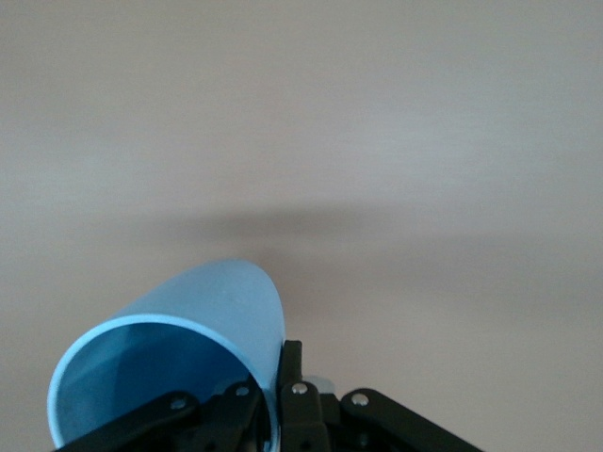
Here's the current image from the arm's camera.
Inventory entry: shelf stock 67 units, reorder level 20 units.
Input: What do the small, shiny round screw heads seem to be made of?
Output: Metal
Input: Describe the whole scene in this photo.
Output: A light blue cup is tilted with its open end toward the lower left, and the black jaws of a gripper are holding its side. Behind it is a plain, pale greyish-beige surface with soft shadows and nothing else on it.
Input: Give me the range from the camera to pixel x=202, y=22.
Output: 0.357 m
Input: Pick the farther one: pixel x=270, y=347 or pixel x=142, y=49.
Output: pixel x=142, y=49
Input: How far is the cup at x=180, y=357 from me, looking through this camera?
Output: 0.182 m
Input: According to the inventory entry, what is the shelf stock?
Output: The shelf stock is 67 units.
